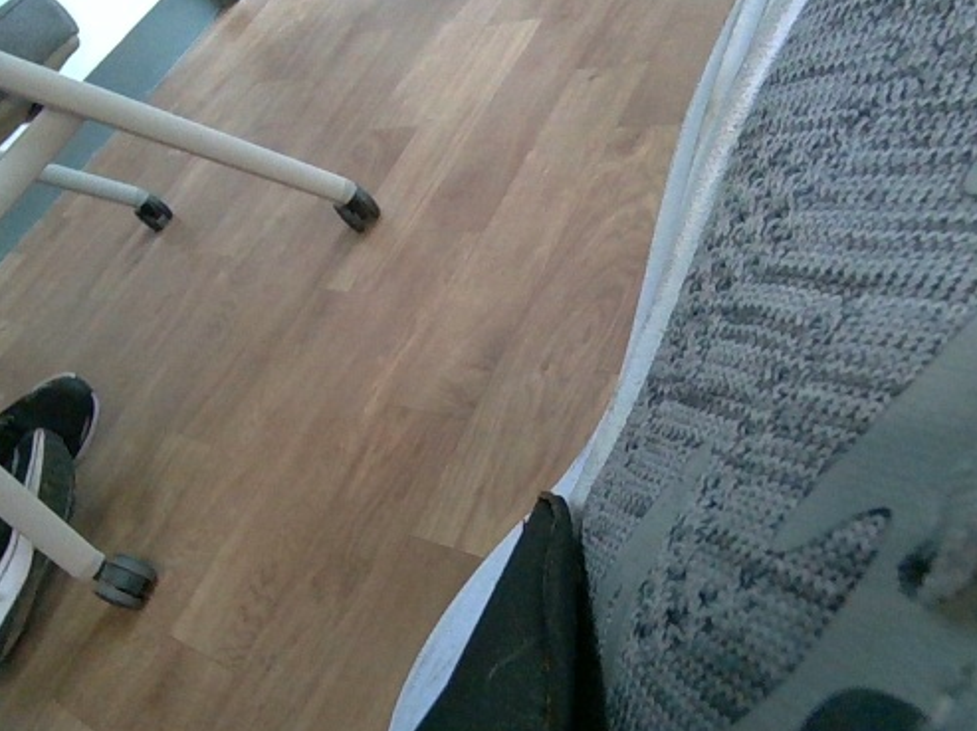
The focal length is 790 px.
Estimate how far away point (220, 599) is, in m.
0.71
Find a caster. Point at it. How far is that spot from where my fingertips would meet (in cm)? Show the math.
Where the fingertips would meet: at (572, 516), depth: about 10.2 cm
Caster: at (127, 577), depth: about 75.0 cm
Forward = object depth - fingertip depth = 75.0 - 10.2 = 64.8 cm
Right of the fingertips: about -36.7 cm
Down from the fingertips: about 19.6 cm
Total distance = sqrt(forward^2 + right^2 + down^2) = sqrt(64.8^2 + (-36.7)^2 + 19.6^2) = 77.0 cm
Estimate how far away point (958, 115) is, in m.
0.07
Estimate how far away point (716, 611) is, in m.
0.07
